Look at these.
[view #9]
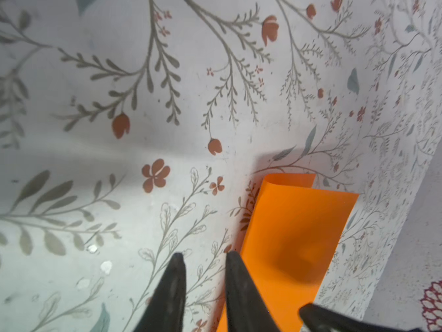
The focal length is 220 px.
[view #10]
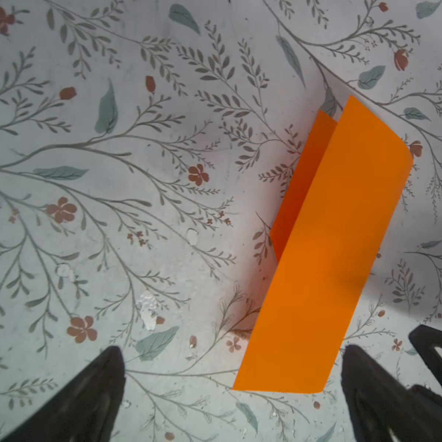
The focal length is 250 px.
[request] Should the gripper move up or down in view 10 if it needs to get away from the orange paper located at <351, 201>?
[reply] down
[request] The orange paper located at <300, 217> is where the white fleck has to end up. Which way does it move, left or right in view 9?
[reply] right
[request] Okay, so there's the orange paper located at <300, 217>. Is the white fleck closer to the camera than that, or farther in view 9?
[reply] closer
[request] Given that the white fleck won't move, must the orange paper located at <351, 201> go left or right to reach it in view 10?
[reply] left
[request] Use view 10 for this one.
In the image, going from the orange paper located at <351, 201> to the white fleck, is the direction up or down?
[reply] down
